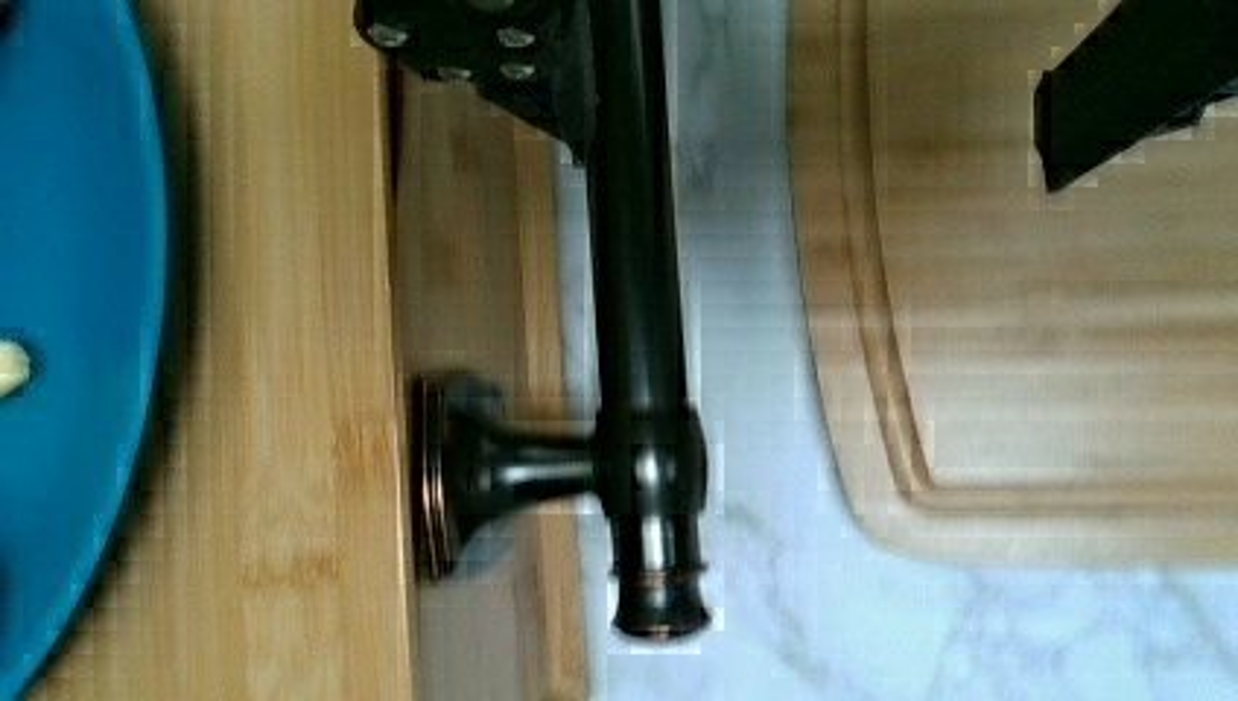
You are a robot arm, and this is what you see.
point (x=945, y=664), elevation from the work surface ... 0.0 inches
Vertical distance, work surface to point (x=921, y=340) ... 0.7 inches
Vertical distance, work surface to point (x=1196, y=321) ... 0.6 inches
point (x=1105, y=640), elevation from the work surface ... 0.0 inches
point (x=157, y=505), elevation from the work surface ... 5.1 inches
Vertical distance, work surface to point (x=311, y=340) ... 5.1 inches
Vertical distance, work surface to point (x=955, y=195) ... 0.6 inches
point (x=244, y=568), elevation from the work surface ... 5.1 inches
